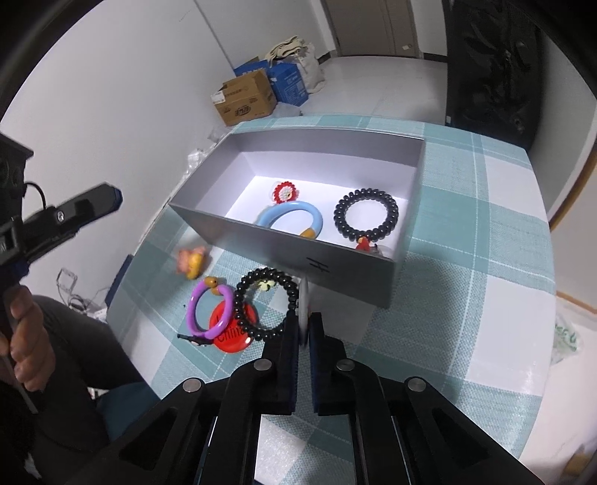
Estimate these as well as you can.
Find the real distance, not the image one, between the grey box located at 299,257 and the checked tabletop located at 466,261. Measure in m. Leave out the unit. 0.119
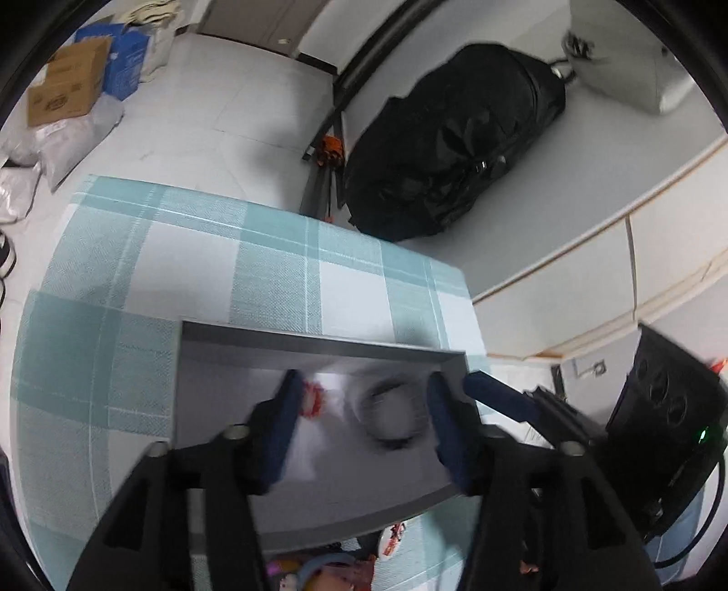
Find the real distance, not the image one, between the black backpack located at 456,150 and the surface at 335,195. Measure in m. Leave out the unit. 0.641
